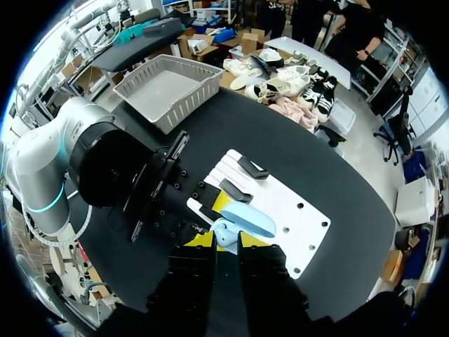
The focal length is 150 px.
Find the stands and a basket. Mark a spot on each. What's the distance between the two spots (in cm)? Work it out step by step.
Stands: at (250, 168), depth ≈ 29.7 cm
Basket: at (183, 106), depth ≈ 33.3 cm
Difference in the image plane ≈ 22.6 cm
Depth difference = 33.3 - 29.7 = 3.6 cm
Straight-line distance = √(difference in the image plane² + depth difference²) = √(22.6² + 3.6²) = 22.9 cm
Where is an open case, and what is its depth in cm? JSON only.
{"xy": [237, 223], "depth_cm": 11.4}
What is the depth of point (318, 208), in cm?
29.6
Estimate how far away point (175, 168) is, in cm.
13.9
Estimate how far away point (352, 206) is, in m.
0.294
